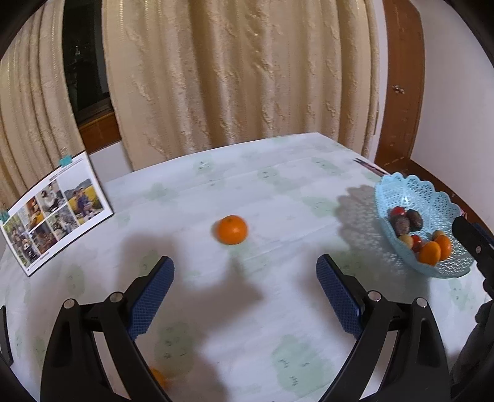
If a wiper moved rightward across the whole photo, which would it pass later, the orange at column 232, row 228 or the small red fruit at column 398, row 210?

the small red fruit

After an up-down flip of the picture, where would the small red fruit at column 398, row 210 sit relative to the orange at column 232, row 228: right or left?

right

